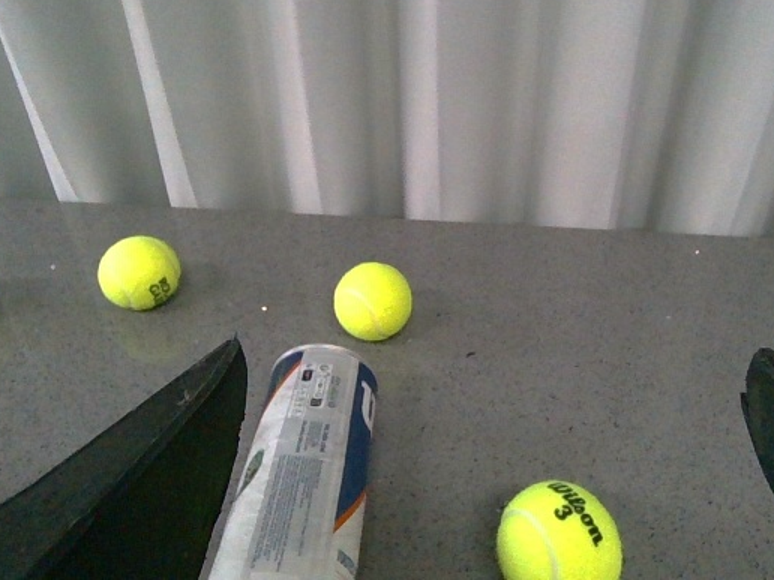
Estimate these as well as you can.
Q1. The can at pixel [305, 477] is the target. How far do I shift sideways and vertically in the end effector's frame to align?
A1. 3.2 inches to the left; 8.5 inches down

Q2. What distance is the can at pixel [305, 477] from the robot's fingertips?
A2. 10.7 inches

